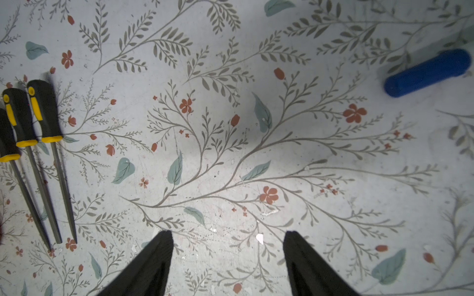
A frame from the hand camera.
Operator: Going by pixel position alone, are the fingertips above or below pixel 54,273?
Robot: above
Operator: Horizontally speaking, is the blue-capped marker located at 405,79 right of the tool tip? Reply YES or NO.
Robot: YES
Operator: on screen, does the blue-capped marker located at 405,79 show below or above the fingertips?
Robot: above
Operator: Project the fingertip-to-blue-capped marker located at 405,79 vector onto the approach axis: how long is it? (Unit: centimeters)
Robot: roughly 5.7 cm
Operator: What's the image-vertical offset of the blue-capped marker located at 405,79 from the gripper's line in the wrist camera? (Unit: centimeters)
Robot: up 7.5 cm
